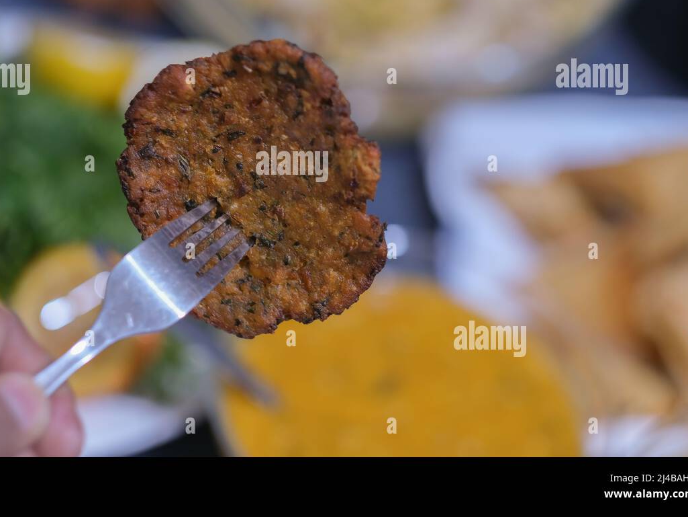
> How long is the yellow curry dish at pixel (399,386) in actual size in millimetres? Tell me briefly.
close to 148 mm
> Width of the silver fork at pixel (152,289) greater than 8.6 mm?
yep
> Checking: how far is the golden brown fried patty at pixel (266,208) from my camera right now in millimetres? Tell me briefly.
Depth: 308 mm.
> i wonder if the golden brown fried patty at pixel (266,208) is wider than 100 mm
nope
